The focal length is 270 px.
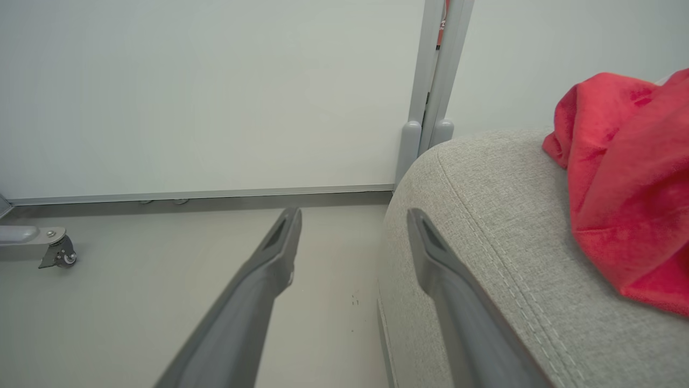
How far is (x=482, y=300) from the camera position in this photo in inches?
2.73

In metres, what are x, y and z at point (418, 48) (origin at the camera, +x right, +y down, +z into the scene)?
(0.130, -0.252, 0.457)

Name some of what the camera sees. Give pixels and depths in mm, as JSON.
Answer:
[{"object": "seat", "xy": [484, 215], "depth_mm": 191}, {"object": "grey post", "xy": [431, 81], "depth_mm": 500}, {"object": "caster", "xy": [60, 256], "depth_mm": 508}]

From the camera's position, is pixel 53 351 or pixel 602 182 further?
pixel 53 351

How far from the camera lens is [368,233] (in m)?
0.61

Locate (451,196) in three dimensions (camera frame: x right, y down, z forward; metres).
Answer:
(0.090, 0.003, 0.221)

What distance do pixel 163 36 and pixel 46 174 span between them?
444 mm

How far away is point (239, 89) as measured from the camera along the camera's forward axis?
477 mm

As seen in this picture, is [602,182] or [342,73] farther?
[342,73]

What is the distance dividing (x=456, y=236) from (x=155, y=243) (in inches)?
25.51

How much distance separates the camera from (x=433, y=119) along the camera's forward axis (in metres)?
0.54

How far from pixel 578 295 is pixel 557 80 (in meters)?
0.55

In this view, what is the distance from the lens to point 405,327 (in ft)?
0.77

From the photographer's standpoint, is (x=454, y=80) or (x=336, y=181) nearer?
(x=454, y=80)

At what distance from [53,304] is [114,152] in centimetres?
31.3

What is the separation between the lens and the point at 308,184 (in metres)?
0.62

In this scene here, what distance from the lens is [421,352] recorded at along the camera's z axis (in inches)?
7.88

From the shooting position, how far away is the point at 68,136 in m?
0.50
